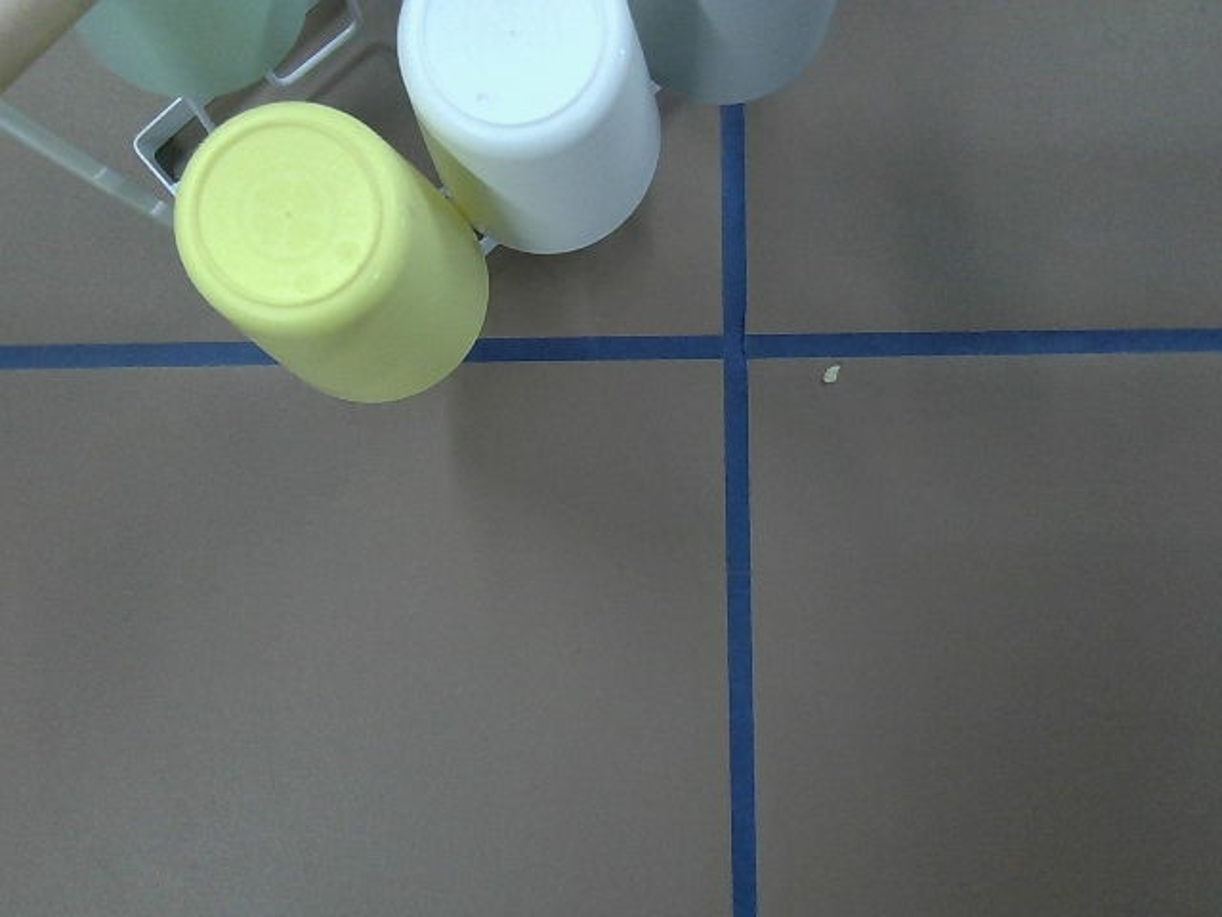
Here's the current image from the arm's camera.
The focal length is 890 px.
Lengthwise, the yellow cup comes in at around 97 millimetres.
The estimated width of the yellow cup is 57 millimetres.
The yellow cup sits 208 millimetres from the camera.
